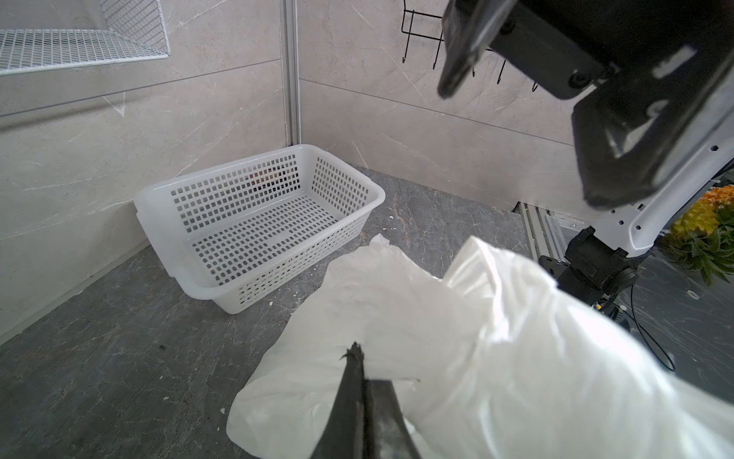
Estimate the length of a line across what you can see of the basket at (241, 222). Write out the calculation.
Actual span ≈ 35.1 cm
Opposite edges: (165, 267), (335, 157)
Apparent span = √((335 − 165)² + (267 − 157)²) = 202 px
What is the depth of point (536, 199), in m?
0.738
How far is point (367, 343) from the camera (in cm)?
8.6
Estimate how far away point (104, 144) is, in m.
0.386
